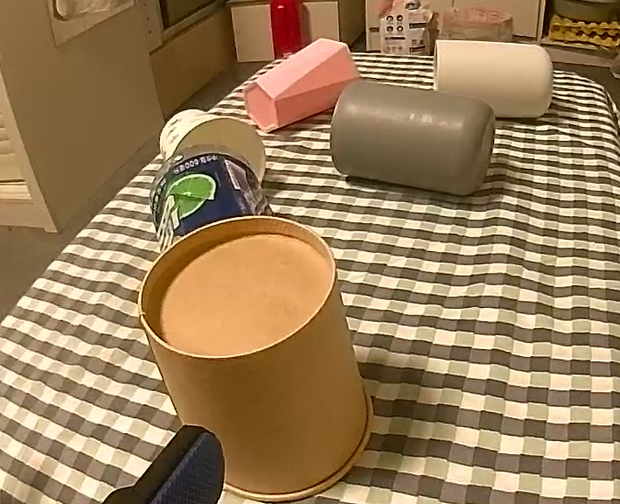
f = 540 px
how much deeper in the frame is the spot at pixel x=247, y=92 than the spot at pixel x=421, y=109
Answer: about 13.1 cm
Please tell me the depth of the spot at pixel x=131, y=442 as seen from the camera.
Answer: about 24.2 cm
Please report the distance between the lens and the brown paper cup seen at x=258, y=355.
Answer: about 16.8 cm
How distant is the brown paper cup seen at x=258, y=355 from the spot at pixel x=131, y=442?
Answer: about 11.9 cm
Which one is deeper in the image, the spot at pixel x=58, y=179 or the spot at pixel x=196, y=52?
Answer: the spot at pixel x=196, y=52
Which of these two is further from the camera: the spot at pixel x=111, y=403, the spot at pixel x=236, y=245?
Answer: the spot at pixel x=111, y=403
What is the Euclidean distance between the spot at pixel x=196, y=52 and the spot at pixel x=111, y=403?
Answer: about 194.1 cm
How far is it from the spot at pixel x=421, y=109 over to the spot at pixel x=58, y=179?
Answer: about 128.7 cm
